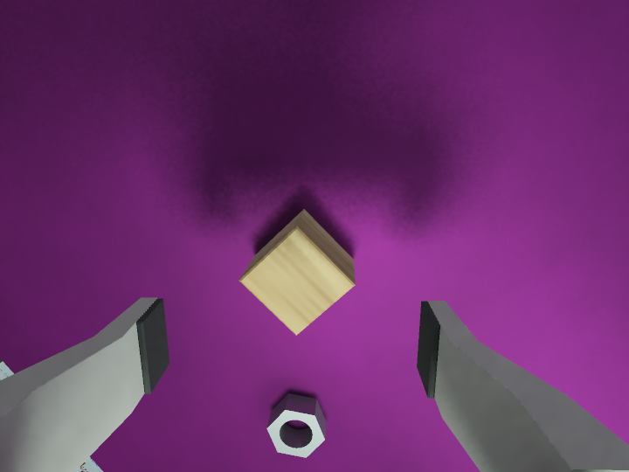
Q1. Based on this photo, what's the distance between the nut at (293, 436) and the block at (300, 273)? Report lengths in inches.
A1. about 4.1 inches

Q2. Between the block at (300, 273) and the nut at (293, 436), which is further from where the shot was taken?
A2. the nut

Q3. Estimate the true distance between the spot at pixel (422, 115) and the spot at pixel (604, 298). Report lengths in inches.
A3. about 4.7 inches

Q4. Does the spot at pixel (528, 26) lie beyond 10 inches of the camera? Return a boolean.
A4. false

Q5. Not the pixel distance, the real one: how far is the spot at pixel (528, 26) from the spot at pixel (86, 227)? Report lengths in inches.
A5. about 8.4 inches

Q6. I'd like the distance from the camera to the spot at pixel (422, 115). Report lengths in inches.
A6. about 7.5 inches

